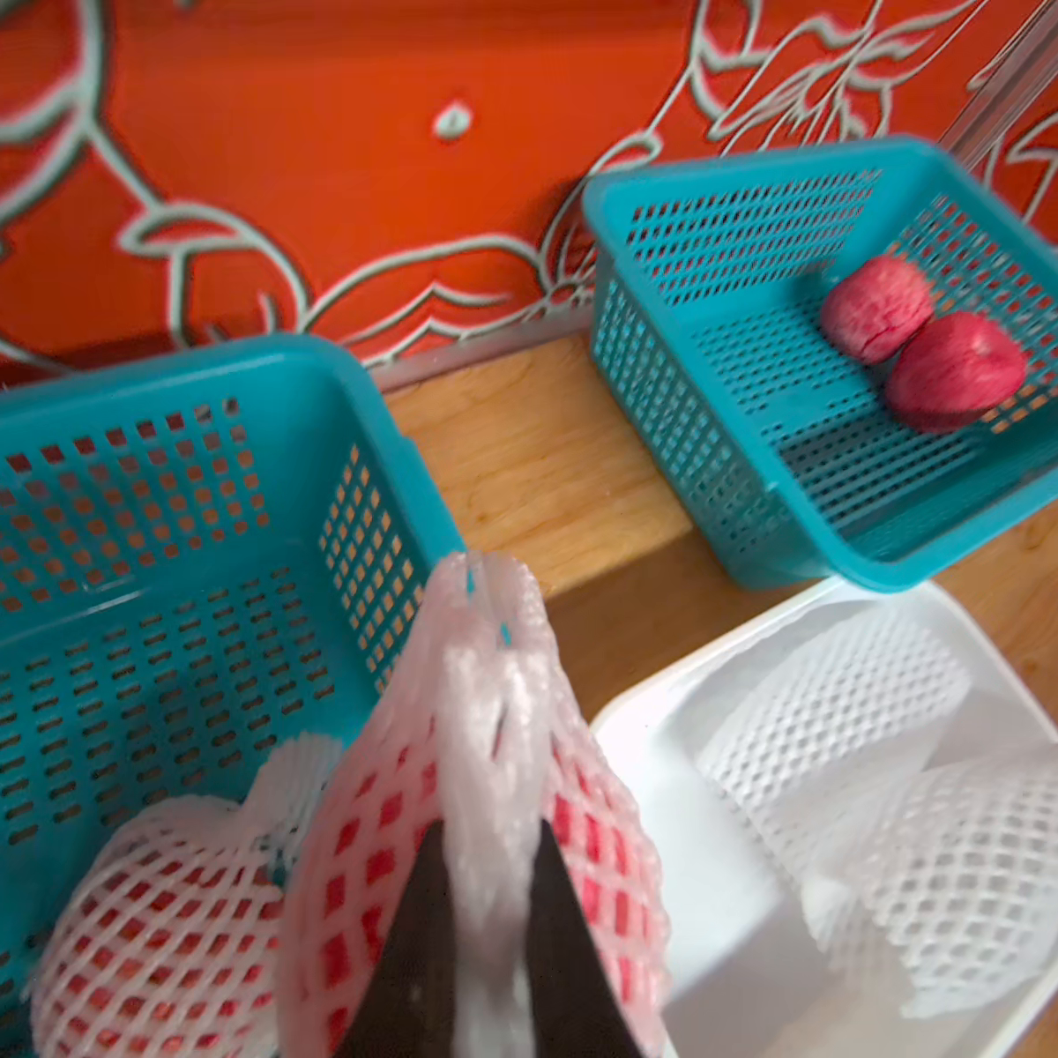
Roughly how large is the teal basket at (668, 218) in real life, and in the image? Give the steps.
True size ≈ 26.8 cm
Opposite edges: (753, 155), (994, 537)
Size in pixels = sqrt((994 - 753)^2 + (537 - 155)^2) = 452 px
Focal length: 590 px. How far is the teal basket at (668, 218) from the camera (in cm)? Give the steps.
Depth = focal length * true size / size in pixels = 590 * 26.8 / 452 = 35.0 cm
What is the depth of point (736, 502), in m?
0.32
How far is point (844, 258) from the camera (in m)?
0.52
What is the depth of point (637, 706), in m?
0.26
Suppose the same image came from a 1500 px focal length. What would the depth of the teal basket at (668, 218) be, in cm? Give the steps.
Depth = focal length * true size / size in pixels = 1500 * 26.8 / 452 = 88.9 cm
